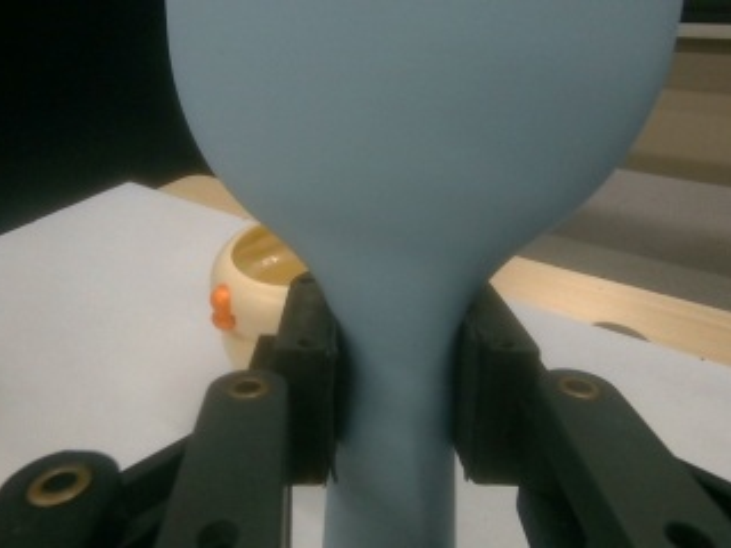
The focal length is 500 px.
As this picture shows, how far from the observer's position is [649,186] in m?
2.234

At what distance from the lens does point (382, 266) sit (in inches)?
3.02

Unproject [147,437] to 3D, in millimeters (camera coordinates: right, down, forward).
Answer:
(-127, 95, 283)

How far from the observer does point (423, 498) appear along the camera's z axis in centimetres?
8.8

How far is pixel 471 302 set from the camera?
85 mm

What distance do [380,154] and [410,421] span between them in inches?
1.78

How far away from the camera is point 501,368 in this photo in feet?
0.246

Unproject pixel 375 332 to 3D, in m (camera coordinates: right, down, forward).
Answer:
(0.002, 0.010, 0.082)

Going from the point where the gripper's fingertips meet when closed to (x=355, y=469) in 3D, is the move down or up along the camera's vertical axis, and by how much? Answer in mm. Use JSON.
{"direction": "down", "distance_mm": 28}

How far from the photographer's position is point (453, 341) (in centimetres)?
8.5

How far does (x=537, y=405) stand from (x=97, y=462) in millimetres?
59

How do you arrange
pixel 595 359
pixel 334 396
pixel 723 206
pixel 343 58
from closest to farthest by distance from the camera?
pixel 343 58
pixel 334 396
pixel 595 359
pixel 723 206

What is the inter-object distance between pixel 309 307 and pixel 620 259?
1890 millimetres

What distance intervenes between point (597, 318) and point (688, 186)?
223.7cm

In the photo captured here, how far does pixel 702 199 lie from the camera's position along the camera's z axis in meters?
2.112

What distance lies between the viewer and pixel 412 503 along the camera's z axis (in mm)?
87

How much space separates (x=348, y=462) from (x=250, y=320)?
0.514 feet

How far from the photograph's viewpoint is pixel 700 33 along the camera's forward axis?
1273 millimetres

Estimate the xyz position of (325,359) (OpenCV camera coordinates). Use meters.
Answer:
(-0.006, 0.013, 0.075)

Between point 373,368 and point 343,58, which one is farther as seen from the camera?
point 373,368

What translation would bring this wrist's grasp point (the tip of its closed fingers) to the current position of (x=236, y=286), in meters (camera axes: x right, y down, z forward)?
(-0.065, 0.000, 0.121)

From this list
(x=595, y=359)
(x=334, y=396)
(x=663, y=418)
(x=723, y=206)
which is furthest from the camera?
(x=723, y=206)

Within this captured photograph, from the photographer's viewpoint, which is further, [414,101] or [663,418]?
[663,418]

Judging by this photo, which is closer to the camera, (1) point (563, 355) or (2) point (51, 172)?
(1) point (563, 355)

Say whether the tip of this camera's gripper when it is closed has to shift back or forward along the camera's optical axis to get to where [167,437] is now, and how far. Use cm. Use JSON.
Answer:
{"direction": "forward", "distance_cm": 17.0}

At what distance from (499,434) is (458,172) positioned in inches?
1.62

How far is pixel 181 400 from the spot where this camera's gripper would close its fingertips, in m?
0.238
